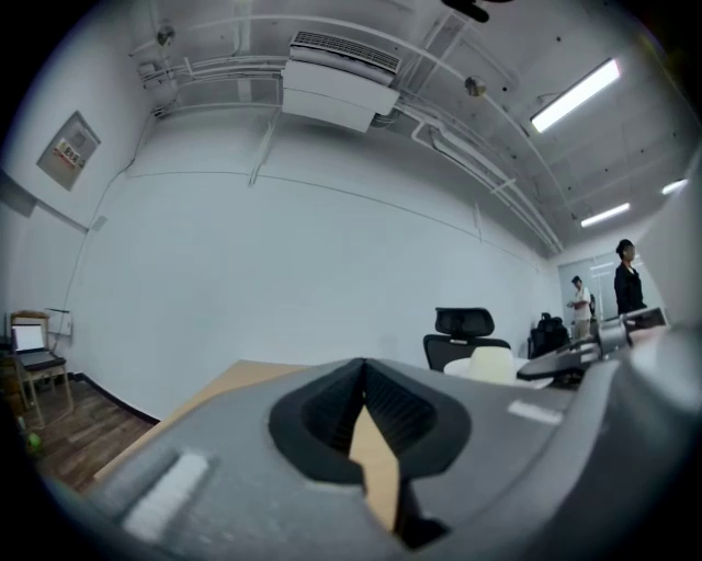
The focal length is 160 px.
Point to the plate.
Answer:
(459,367)

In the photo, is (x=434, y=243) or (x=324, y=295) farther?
(x=434, y=243)

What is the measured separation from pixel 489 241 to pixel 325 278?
98.24 inches

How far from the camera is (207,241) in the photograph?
0.953m

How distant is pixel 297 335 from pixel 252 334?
0.299 meters

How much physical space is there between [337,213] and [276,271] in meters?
0.685

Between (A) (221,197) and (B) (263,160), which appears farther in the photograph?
(B) (263,160)

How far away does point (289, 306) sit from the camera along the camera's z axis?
106.7 cm

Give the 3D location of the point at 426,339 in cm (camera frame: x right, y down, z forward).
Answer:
(44.4, 37.9, 96.9)

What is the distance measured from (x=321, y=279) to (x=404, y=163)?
5.875ft

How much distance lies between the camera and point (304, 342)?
1049 millimetres

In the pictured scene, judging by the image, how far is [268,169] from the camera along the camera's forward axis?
1.212m

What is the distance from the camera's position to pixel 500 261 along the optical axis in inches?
82.79

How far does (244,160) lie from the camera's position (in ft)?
3.699

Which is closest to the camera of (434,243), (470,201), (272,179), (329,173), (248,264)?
(248,264)

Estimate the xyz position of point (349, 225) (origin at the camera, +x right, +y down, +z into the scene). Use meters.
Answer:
(-0.054, -0.457, 1.347)

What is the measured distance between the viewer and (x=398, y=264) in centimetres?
142.2

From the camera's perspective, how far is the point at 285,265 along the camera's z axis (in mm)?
1114
